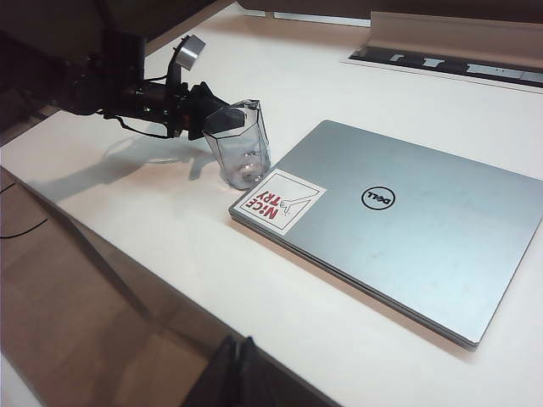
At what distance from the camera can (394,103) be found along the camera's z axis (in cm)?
64.3

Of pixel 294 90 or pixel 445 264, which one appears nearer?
pixel 445 264

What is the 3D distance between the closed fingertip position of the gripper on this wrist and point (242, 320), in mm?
337

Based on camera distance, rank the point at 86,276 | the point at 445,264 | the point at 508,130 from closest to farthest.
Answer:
the point at 445,264
the point at 508,130
the point at 86,276

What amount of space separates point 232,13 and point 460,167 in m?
0.854

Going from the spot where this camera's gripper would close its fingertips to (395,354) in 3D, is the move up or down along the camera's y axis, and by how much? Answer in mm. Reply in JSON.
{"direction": "down", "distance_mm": 106}

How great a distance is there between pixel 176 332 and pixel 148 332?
0.105 m

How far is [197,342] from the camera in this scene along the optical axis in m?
1.285

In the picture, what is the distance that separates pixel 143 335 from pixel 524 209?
126.2cm

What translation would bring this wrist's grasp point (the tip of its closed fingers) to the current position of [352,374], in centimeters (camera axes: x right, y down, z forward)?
(7.9, 12.2, 26.3)

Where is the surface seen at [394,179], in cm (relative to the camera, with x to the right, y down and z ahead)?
(15.1, -2.9, 49.5)

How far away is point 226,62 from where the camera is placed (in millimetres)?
886

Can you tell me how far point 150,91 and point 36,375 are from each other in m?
1.252

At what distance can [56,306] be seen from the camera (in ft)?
4.966

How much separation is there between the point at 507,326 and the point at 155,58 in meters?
0.946

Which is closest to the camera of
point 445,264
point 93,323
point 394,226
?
point 445,264

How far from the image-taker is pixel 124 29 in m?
2.937

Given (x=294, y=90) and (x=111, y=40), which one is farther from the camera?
(x=294, y=90)

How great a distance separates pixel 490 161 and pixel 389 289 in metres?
0.251

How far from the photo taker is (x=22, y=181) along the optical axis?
0.705 meters

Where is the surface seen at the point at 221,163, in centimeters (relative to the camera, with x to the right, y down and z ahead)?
(-7.8, -5.6, 54.8)

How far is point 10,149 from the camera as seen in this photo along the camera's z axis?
796 millimetres

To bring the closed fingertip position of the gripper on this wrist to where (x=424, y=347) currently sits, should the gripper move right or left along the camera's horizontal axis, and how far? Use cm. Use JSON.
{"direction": "right", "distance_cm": 14.8}

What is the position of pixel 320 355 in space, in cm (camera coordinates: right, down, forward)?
(4.3, 14.9, 37.6)

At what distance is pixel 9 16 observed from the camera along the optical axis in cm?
229.2

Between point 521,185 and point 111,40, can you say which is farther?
point 111,40

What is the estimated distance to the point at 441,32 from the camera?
0.725 meters
